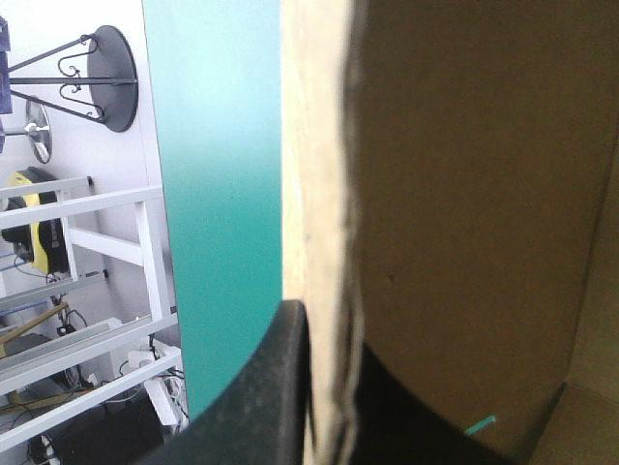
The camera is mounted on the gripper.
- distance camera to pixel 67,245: 241.1 cm
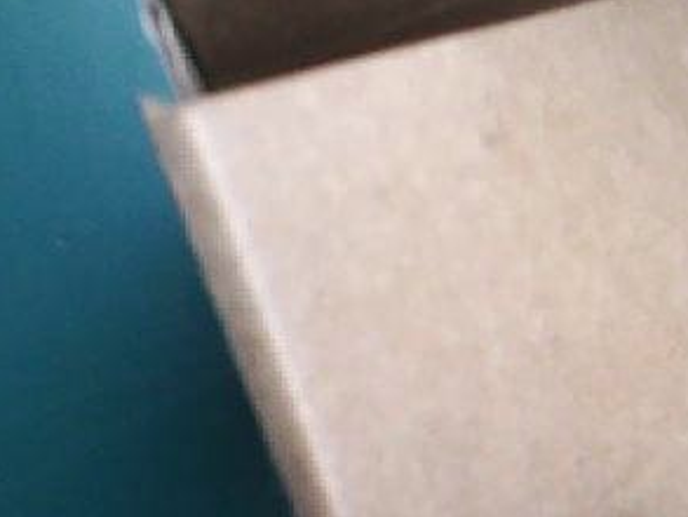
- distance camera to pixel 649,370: 13.6 cm
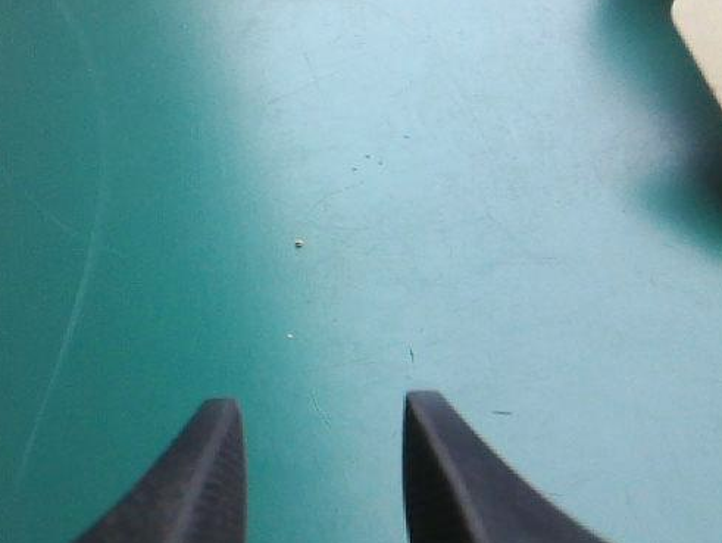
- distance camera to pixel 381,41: 49.0 cm
